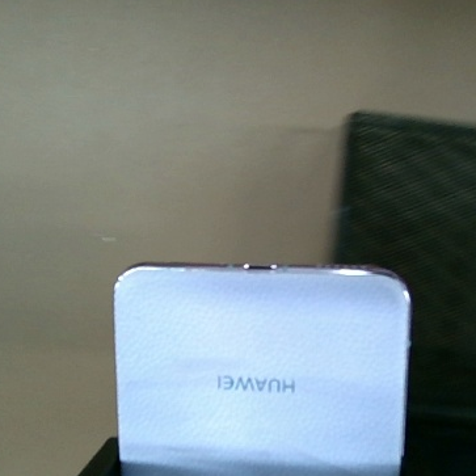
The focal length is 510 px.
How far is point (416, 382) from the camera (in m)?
0.394
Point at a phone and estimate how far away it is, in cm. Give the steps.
Location: (261, 375)
Edge pixels: (118, 419), (404, 428)
Apparent size = sqrt((404 - 118)^2 + (428 - 419)^2) = 286 px
True size ≈ 8.1 cm
Distance = focal length * true size / apparent size = 510 * 8.1 / 286 = 14.4 cm
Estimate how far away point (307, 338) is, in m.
0.139
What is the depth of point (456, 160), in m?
0.356
